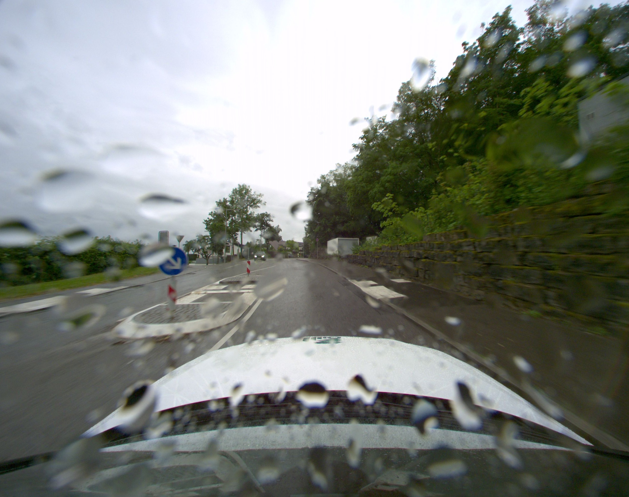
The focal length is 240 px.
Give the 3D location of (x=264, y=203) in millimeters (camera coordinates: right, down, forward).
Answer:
(-11240, -8931, 48630)

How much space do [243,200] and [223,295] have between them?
146ft

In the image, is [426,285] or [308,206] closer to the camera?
[426,285]

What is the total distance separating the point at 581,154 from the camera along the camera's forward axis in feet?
14.0

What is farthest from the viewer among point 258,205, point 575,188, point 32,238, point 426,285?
point 258,205

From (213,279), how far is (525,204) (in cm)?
755

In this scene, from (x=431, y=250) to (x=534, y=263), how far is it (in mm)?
4001

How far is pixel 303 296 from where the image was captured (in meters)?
7.21

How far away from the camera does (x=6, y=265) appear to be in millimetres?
11412

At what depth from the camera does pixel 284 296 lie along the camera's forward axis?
7.31 meters

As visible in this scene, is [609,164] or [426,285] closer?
[609,164]

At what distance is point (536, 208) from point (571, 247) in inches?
53.2

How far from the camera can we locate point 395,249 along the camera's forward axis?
12511mm

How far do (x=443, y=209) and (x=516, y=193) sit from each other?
325 centimetres

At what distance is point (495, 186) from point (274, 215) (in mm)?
65035

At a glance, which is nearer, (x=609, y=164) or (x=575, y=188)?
(x=609, y=164)

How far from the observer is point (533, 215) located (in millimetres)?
5538

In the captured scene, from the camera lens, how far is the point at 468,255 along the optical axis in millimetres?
7112

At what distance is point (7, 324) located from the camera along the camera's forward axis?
5169 millimetres

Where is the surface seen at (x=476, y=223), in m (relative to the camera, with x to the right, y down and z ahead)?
(4.98, -0.72, 7.41)

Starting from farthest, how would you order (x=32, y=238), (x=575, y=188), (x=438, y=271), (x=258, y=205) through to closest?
(x=258, y=205) > (x=32, y=238) > (x=438, y=271) > (x=575, y=188)

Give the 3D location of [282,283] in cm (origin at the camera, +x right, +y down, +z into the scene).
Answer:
(-156, 153, 1011)

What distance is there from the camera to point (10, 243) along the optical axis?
11316 millimetres
